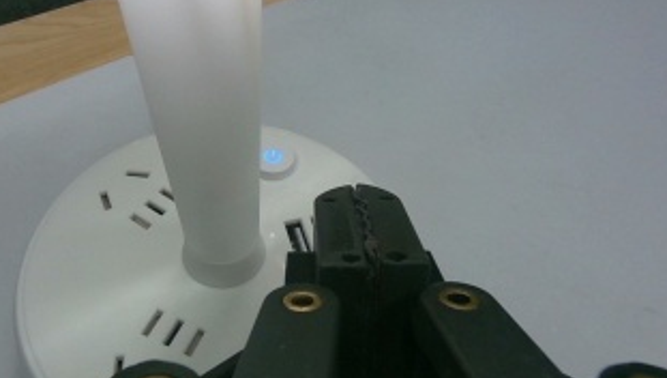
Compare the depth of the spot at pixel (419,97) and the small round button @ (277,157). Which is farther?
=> the spot at pixel (419,97)
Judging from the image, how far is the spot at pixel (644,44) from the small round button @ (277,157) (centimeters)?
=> 27.0 cm
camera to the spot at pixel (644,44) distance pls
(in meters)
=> 0.305 m
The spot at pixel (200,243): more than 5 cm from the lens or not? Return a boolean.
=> true
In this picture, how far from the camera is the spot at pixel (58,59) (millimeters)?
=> 259 mm
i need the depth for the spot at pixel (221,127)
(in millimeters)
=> 87 mm
